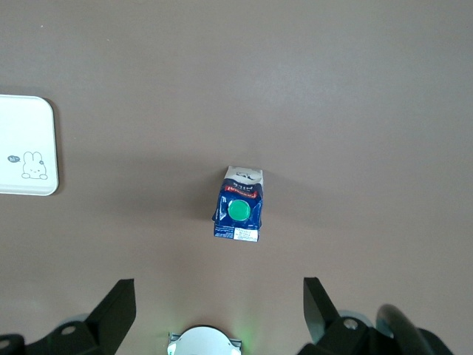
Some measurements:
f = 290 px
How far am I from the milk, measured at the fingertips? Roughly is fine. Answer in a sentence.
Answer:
It measures 0.28 m.
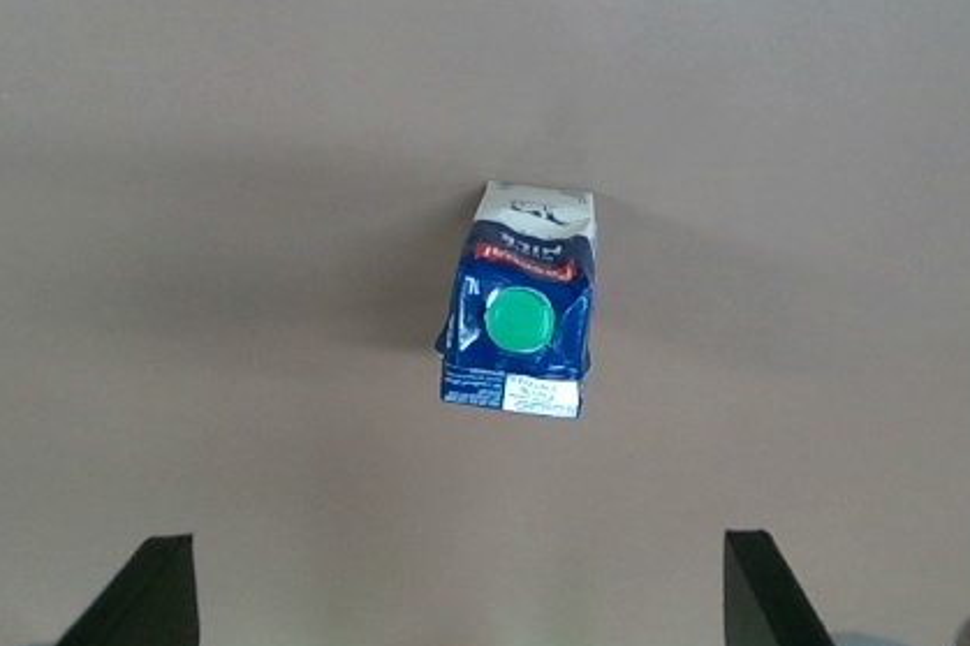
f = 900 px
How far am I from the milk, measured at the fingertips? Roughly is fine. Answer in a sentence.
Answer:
It measures 0.28 m.
